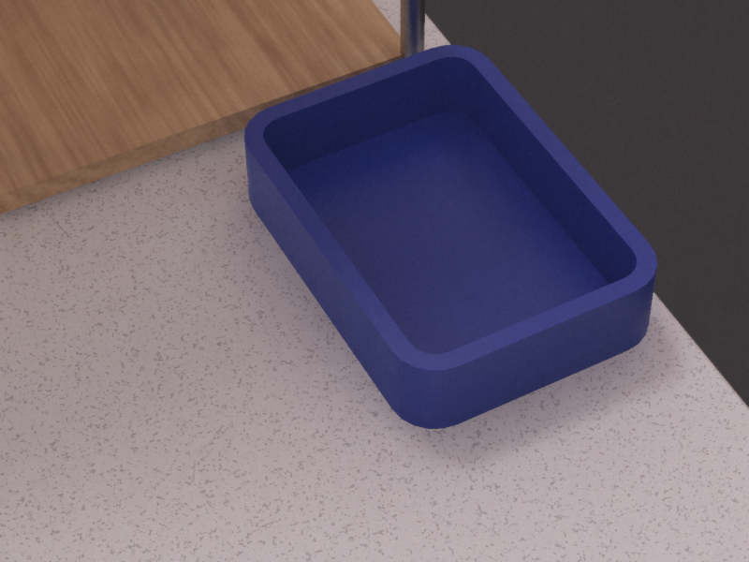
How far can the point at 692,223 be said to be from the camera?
165.1cm

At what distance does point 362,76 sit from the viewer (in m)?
0.76

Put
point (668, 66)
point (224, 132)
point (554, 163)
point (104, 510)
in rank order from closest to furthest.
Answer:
point (104, 510) < point (554, 163) < point (224, 132) < point (668, 66)

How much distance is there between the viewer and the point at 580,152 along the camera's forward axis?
170.9 cm

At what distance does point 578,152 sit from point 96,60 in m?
0.96

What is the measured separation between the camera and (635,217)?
1656 millimetres

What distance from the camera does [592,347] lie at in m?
0.69

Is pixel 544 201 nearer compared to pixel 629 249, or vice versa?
pixel 629 249

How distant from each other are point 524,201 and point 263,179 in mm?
100

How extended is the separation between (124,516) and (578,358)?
0.17 metres

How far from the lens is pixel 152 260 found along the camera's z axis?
73.6 centimetres

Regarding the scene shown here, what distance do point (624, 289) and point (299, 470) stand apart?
5.00 inches

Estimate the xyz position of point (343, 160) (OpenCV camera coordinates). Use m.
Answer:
(-0.012, -0.046, 0.766)

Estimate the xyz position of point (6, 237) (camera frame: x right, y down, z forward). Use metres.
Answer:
(-0.138, -0.016, 0.745)

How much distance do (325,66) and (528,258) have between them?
4.81 inches

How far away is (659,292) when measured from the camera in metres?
1.60

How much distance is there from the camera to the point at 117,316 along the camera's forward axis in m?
0.72

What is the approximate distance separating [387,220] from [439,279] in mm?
36

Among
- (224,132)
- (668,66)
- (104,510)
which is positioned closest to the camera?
(104,510)

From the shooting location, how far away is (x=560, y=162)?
72.4 centimetres

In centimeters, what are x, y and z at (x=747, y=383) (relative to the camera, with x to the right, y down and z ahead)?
(28.8, 7.9, 153.5)
